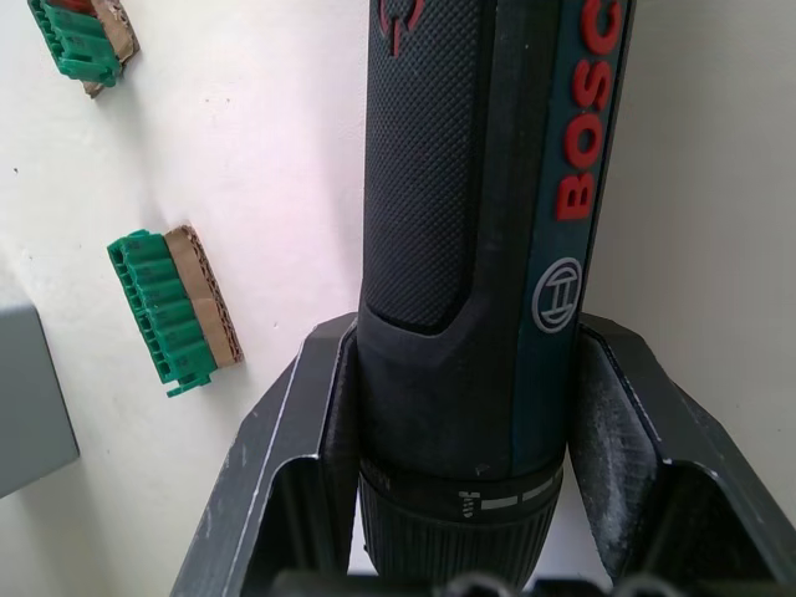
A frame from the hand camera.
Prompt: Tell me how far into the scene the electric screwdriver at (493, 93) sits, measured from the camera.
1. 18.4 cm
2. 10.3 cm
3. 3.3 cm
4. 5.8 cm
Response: 4.

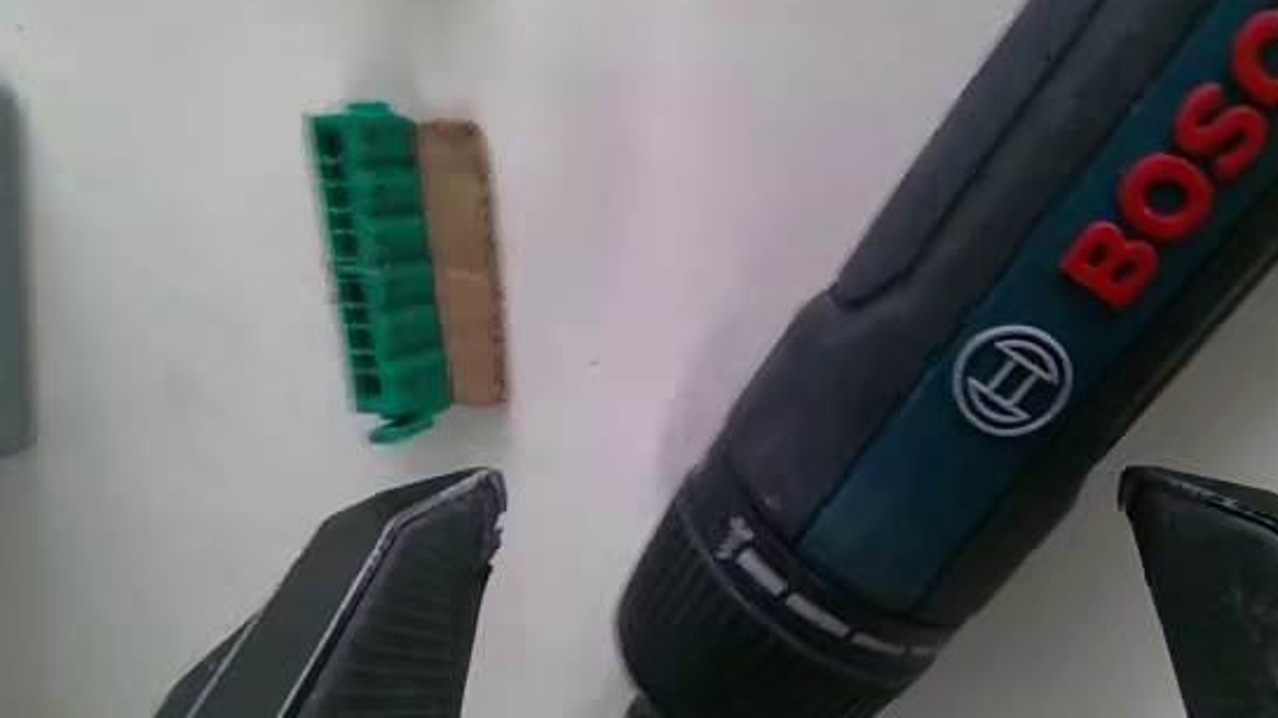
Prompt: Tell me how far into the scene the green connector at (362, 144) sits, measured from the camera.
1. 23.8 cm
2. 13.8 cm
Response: 2.

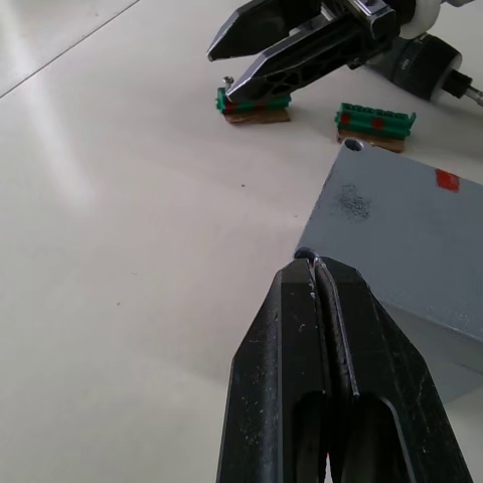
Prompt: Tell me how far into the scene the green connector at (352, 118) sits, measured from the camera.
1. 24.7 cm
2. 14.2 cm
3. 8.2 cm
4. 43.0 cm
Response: 1.

